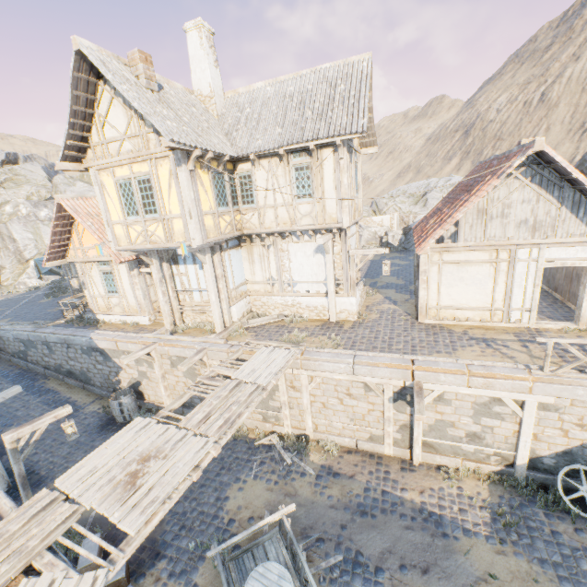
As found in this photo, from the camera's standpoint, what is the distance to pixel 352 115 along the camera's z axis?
10.2 meters

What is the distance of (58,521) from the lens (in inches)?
199

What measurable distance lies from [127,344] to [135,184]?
22.0 ft

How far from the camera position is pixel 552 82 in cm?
5085

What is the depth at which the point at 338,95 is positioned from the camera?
35.4 feet

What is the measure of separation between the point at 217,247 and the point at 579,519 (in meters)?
13.6

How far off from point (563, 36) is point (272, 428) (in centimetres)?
9437

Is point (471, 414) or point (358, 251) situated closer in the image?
point (471, 414)

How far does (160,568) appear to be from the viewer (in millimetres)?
7355

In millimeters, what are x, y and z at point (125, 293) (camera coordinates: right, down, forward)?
(-8413, 0, 14775)

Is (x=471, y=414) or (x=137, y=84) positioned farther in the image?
(x=137, y=84)

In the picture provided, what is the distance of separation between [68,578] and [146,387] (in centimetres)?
975

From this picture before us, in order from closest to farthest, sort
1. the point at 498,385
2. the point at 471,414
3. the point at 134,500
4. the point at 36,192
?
the point at 134,500, the point at 498,385, the point at 471,414, the point at 36,192

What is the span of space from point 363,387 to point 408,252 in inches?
752

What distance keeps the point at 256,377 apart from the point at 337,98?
33.4 ft

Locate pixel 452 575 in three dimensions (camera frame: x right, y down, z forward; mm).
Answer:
(3594, 6358, 6644)

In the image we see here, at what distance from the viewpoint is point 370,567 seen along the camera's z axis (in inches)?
273

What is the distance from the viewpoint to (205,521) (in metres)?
8.37

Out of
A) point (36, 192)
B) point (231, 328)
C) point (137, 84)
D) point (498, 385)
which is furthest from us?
point (36, 192)

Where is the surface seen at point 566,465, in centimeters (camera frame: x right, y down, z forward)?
(749, 473, 811)

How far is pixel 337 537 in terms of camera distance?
762cm

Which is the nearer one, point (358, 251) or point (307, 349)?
point (307, 349)

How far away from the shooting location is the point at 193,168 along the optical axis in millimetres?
9603
